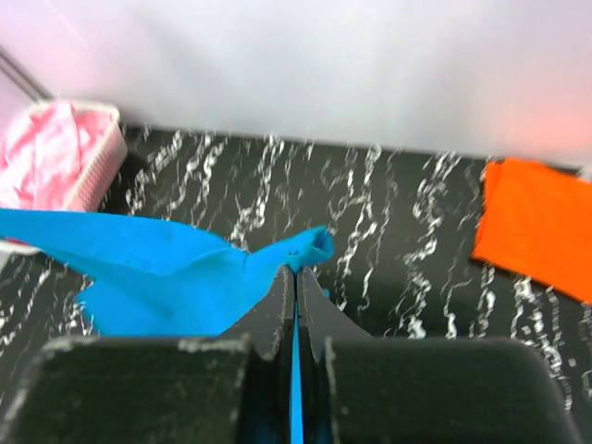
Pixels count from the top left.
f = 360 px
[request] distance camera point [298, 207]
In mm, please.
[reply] 711 mm
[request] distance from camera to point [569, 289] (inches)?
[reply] 22.0 in
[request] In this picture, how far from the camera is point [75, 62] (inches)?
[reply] 28.2 in
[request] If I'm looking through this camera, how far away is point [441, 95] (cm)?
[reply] 58.6 cm
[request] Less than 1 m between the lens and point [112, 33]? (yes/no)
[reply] yes
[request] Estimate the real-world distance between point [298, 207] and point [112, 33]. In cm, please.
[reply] 45.1 cm
